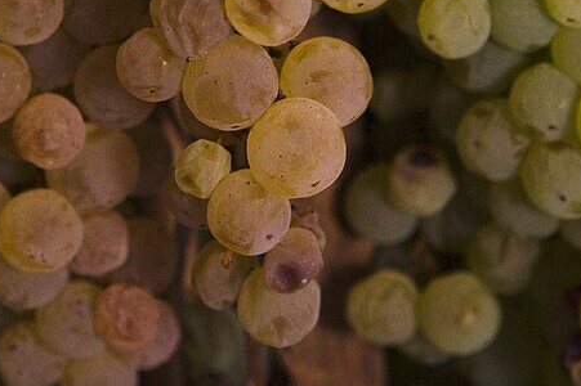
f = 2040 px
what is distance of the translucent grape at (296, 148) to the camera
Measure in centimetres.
30
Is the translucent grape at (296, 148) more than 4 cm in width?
no
